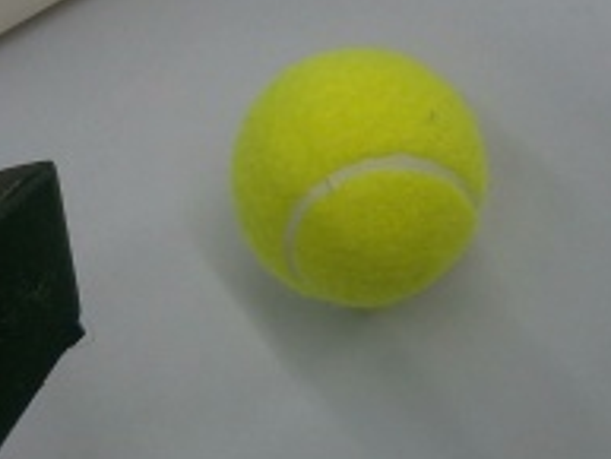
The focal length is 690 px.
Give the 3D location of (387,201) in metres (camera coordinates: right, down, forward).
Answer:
(0.019, -0.006, 0.153)

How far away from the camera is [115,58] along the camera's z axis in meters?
0.25

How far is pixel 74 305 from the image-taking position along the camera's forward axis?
0.303ft

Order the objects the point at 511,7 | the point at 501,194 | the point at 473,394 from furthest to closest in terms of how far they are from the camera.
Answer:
the point at 511,7 > the point at 501,194 > the point at 473,394

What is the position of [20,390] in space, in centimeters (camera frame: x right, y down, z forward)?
(-3.2, 1.8, 8.2)

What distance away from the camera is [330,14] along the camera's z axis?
25.5cm

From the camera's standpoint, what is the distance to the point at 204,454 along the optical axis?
18.7cm

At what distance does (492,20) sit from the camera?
0.810 ft

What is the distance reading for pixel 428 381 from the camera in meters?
0.19

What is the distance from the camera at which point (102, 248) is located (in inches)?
8.61

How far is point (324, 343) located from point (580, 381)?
71mm

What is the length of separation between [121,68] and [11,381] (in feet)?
0.63

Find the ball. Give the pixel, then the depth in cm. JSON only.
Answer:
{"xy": [359, 178], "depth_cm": 15.2}

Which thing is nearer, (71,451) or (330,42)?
(71,451)

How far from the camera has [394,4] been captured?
255 millimetres

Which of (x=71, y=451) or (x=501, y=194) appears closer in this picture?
(x=71, y=451)

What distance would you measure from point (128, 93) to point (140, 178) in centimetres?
3.7

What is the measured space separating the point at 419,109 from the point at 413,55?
9.4 centimetres
